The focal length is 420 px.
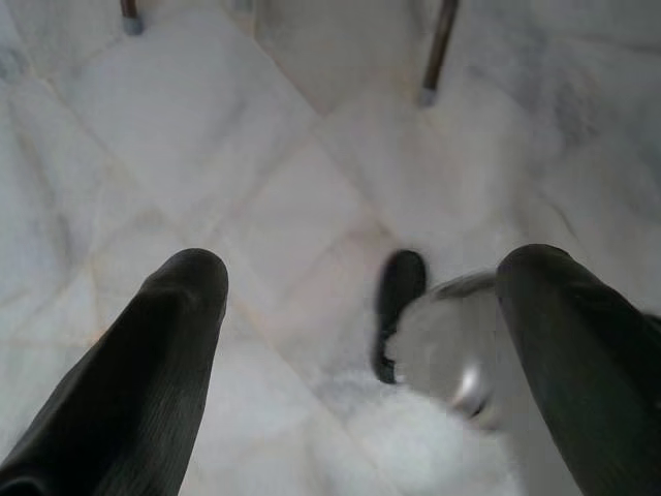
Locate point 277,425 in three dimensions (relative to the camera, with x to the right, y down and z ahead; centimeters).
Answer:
(-8.5, 26.7, 62.7)

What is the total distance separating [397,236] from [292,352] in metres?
0.232

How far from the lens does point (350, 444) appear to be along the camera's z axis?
2.032ft

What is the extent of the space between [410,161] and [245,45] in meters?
0.299

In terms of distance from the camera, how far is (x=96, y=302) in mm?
645

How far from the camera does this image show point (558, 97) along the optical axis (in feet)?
1.929

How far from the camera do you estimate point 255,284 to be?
0.625 meters

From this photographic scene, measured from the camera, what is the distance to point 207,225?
0.628 metres

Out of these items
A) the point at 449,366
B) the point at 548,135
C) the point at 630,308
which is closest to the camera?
the point at 630,308

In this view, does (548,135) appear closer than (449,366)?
No

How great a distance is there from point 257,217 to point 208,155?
0.120 metres

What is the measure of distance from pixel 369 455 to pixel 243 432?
0.631 ft

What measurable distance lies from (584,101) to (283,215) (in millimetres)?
458

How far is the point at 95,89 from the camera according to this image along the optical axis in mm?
636

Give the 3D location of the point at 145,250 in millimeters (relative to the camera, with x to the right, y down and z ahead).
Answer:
(-289, 4, 637)

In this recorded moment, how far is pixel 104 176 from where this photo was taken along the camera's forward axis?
2.096 feet

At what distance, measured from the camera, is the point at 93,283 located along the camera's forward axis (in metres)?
0.645

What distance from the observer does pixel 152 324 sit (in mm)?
70

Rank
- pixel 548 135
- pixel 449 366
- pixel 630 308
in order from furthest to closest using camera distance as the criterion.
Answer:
1. pixel 548 135
2. pixel 449 366
3. pixel 630 308

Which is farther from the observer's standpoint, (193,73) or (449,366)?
(193,73)

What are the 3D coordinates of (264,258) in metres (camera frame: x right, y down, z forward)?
(-0.103, 0.016, 0.623)

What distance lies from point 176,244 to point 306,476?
0.402 metres

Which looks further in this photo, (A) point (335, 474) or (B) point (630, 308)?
(A) point (335, 474)
